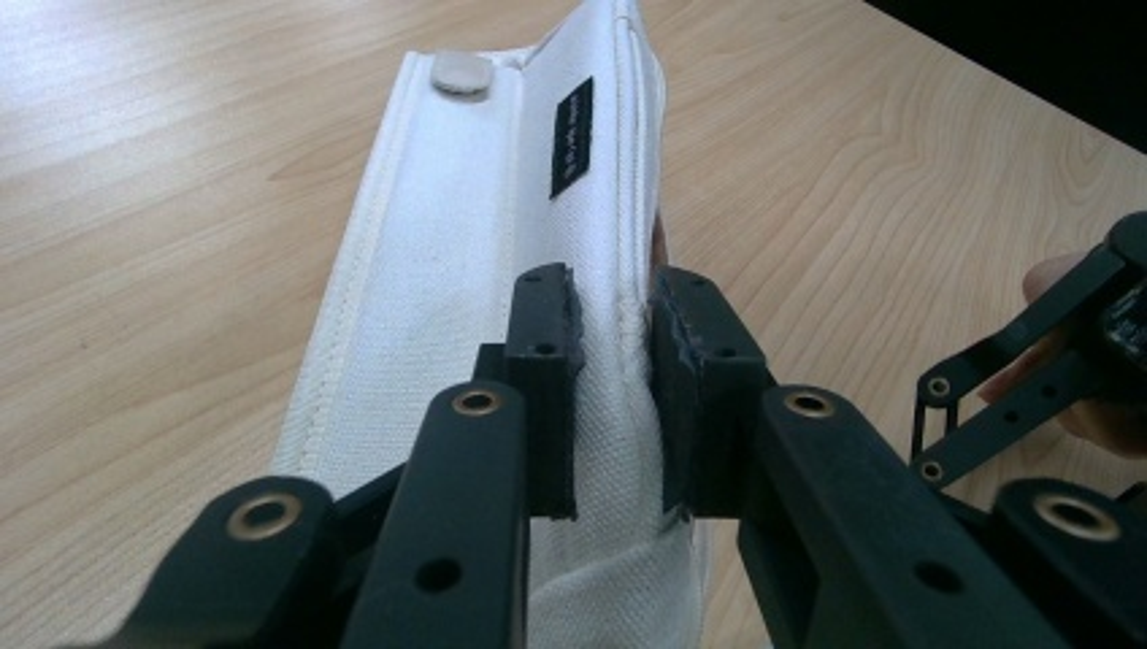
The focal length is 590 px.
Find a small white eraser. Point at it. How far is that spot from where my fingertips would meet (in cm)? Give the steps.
Where the fingertips would meet: pixel (623, 363), depth ≈ 11.4 cm
Small white eraser: pixel (463, 71), depth ≈ 25.0 cm
Forward = object depth - fingertip depth = 25.0 - 11.4 = 13.6 cm
Right of the fingertips ≈ -5.7 cm
Down from the fingertips ≈ -11.6 cm
Distance = √(forward² + right² + down²) = √(13.6² + (-5.7)² + (-11.6)²) = 18.8 cm
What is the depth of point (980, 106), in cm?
40.5
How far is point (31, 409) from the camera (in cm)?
15.4
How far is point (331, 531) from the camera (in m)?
0.061
